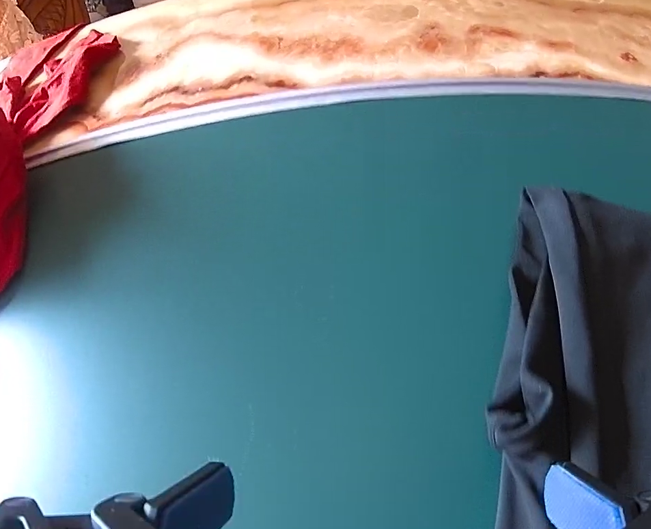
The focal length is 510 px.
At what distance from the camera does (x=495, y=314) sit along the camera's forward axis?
256mm

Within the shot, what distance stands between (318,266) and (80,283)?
0.533 ft

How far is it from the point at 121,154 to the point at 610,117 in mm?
378

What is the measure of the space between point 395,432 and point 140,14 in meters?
0.600

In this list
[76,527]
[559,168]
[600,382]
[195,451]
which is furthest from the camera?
[559,168]

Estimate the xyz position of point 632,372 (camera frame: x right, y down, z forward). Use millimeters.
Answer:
(146, 48, 206)

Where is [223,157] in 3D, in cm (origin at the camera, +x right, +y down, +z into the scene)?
(-7.3, -7.7, 35.3)

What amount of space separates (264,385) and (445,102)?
24.0cm

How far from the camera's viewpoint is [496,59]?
408 mm

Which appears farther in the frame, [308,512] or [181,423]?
[181,423]

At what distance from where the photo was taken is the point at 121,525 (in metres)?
0.077

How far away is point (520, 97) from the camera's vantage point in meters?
0.353

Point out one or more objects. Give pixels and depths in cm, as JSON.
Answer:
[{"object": "table", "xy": [385, 28], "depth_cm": 45.2}]

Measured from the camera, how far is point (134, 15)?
0.572 metres

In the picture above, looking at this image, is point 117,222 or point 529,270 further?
point 117,222

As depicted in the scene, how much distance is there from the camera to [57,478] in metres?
0.241

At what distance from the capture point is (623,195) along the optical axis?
29.1 cm

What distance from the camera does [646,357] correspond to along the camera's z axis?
0.209 metres
